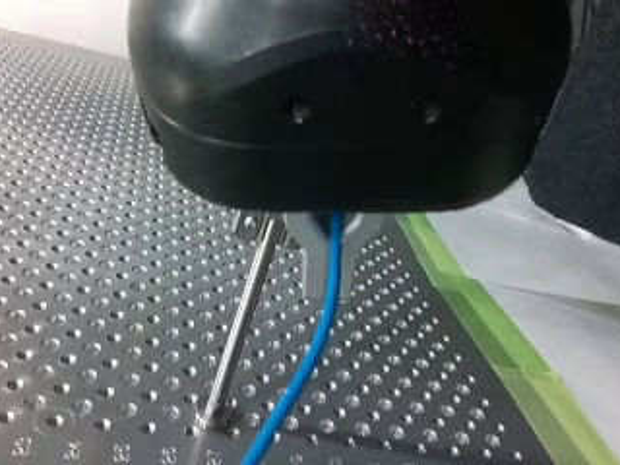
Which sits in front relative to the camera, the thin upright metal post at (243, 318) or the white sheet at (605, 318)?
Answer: The thin upright metal post.
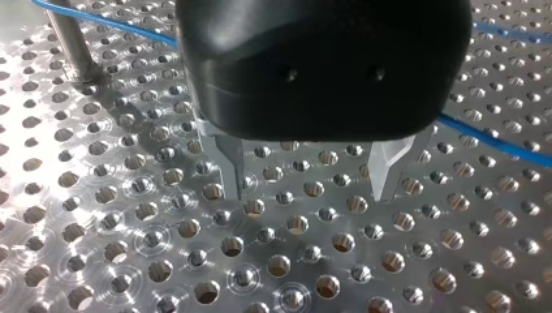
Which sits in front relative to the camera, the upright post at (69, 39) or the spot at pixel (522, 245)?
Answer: The spot at pixel (522, 245).
